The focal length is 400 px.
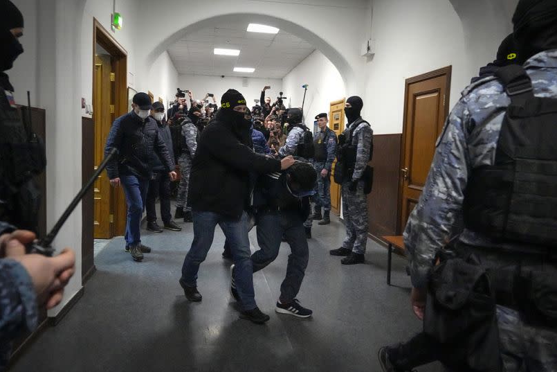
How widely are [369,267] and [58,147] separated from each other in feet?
9.78

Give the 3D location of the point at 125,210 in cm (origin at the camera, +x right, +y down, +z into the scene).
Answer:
(-188, 31, 495)

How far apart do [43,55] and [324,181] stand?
4.48 meters

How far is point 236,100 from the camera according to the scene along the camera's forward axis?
2.72 meters

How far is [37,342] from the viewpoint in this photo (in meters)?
2.35

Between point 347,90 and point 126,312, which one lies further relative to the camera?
point 347,90

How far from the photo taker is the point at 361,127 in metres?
4.09

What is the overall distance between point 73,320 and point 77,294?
1.07 ft

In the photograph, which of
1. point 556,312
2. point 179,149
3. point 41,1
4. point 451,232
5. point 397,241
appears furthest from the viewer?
point 179,149

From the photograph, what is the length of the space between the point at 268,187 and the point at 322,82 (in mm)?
6176

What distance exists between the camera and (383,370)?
1.67m

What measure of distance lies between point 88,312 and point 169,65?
8.46 meters

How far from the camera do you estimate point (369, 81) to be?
5759 millimetres

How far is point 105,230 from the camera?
15.7ft

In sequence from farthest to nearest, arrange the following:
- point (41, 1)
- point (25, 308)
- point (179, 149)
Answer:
point (179, 149), point (41, 1), point (25, 308)

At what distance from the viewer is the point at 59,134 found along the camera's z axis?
2567 mm

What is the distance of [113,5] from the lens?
166 inches

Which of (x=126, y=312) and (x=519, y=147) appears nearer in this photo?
(x=519, y=147)

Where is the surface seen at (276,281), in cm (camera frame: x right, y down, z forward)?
(-2, 85, 357)

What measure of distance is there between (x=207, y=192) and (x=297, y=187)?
60 cm

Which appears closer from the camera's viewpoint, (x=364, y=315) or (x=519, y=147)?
(x=519, y=147)

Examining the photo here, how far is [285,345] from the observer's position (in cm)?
244

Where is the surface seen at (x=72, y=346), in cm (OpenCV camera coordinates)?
(-119, 92, 232)
